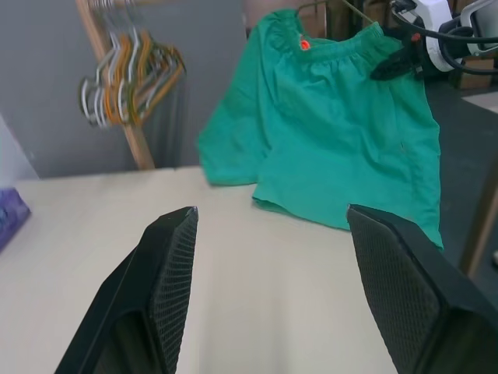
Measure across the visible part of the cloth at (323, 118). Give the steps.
Real size ≈ 33.3 cm
Opposite edges: (221, 101), (438, 139)
Size in the image = √((438 - 221)² + (139 - 101)²) = 220 px
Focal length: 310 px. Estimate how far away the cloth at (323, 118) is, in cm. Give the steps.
Distance = focal length × real size / size in the image = 310 × 33.3 / 220 = 46.9 cm
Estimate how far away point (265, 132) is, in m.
0.500
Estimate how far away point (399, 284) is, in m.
0.069
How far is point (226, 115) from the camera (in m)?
0.519
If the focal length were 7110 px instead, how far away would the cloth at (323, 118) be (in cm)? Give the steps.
Distance = focal length × real size / size in the image = 7110 × 33.3 / 220 = 1076.2 cm
